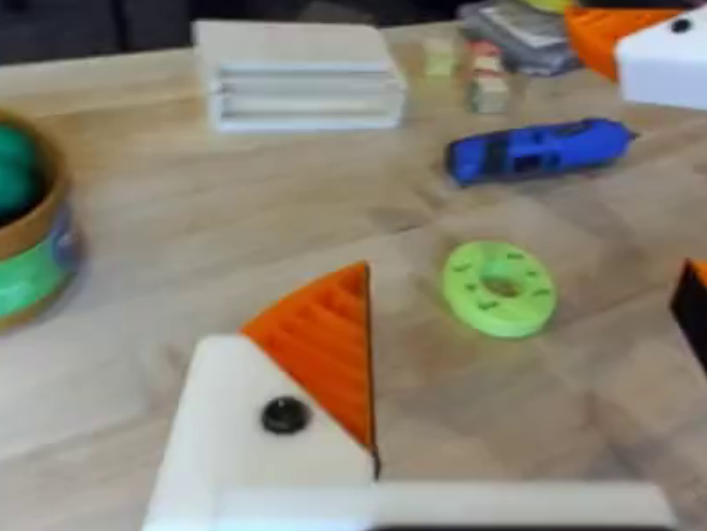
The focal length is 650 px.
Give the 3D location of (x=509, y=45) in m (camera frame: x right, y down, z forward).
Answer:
(0.184, -0.258, 0.755)

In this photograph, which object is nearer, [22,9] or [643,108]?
[643,108]

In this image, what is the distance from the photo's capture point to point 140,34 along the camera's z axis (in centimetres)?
231.2

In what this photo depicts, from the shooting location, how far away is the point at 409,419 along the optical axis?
0.432 metres

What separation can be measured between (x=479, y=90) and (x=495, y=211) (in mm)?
166

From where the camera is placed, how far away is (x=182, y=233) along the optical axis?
20.08 inches

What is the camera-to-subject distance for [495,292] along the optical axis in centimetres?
51.1

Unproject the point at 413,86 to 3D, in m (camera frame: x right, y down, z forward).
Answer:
(0.066, -0.196, 0.710)

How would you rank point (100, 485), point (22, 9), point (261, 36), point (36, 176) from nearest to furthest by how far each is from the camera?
point (100, 485)
point (36, 176)
point (261, 36)
point (22, 9)

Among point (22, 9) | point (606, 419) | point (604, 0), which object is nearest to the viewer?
point (606, 419)

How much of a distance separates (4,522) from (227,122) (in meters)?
0.370

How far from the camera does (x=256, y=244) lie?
0.514 m

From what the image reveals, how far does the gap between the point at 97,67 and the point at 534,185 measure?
1.449 feet

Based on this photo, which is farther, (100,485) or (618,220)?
(618,220)

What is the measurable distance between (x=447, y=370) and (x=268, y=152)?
263mm

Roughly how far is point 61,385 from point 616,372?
386 mm

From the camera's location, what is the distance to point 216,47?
60.3 centimetres

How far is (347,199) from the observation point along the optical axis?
566 millimetres

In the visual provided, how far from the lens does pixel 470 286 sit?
0.498m

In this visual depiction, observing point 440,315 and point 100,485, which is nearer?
point 100,485

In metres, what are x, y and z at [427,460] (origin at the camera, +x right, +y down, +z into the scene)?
(0.047, 0.124, 0.414)

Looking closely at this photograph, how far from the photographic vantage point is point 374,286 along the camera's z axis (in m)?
0.503

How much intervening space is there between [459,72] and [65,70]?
0.417 meters
